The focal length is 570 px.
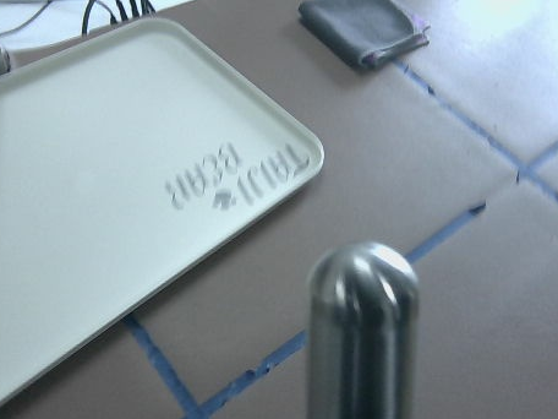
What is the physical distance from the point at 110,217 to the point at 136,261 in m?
0.050

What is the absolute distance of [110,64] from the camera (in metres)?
0.594

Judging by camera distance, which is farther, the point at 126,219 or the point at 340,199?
the point at 340,199

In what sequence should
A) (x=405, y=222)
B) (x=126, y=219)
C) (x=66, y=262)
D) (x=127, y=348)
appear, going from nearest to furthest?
(x=127, y=348) < (x=66, y=262) < (x=126, y=219) < (x=405, y=222)

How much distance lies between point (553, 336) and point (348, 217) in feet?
0.646

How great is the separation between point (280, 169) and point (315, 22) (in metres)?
0.229

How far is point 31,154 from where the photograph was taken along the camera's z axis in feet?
1.681

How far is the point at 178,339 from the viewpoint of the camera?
1.392 ft

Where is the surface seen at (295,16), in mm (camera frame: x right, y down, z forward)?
(20, -235, 687)

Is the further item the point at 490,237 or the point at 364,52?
the point at 364,52

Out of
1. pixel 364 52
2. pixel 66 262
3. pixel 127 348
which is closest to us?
pixel 127 348

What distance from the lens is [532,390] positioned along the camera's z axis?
1.403 feet

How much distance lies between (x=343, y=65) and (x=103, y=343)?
1.299 ft

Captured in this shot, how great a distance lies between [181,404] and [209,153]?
23.2cm

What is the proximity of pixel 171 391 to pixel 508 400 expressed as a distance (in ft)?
0.808

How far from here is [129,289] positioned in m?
0.442

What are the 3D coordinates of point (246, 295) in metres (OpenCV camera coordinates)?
(-0.025, 0.068, 0.452)

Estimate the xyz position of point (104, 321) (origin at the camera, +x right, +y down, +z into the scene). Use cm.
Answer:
(-12.4, 8.0, 41.8)

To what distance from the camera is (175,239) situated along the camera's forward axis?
1.560 feet

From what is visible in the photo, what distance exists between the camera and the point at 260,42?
25.47 inches

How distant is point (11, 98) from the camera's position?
1.799 feet

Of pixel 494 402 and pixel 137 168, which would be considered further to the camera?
pixel 137 168

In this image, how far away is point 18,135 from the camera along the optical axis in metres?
0.524
